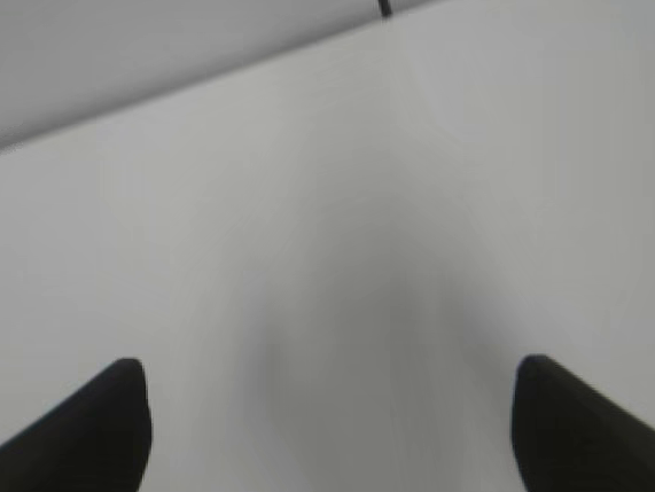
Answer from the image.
Who's closer to the camera, the point at (90, 235) or the point at (402, 168)? Reply in plain English.
The point at (402, 168) is nearer the lens.
Who's closer to the camera, the point at (503, 270) or the point at (228, 240)? Reply in plain English.
The point at (503, 270) is nearer the lens.
distance from camera to the point at (480, 99)? Reply in plain English.
28.8 centimetres or so.
What's the range from the camera to the point at (511, 1)? Reply in plain English.
It's roughly 30.8 centimetres from the lens.
How much distance separates the camera from the point at (114, 271)? Reply in plain English.
Roughly 31.2 centimetres.
What's the 3D distance the point at (114, 271) to the point at (511, 1)? Reply in plain English.
It comes to 26.3 centimetres.
